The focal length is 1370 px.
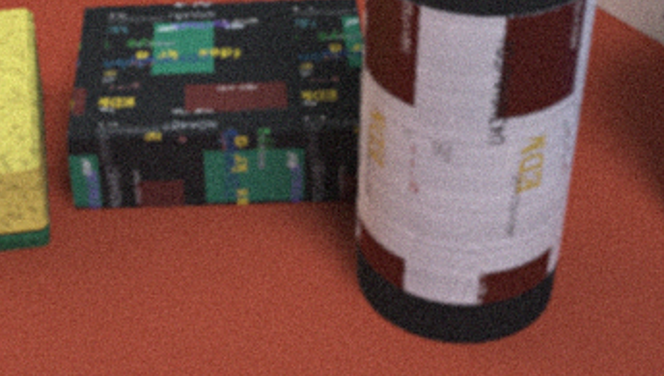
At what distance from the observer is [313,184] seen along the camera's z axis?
415mm

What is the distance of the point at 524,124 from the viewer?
1.087ft

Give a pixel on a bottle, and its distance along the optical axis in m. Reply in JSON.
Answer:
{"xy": [479, 14], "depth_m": 0.310}

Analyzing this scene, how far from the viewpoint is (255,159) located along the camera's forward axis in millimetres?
407

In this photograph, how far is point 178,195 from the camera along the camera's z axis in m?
0.414

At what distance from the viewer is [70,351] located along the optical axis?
36.9cm

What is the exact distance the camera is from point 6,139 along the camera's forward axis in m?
0.389
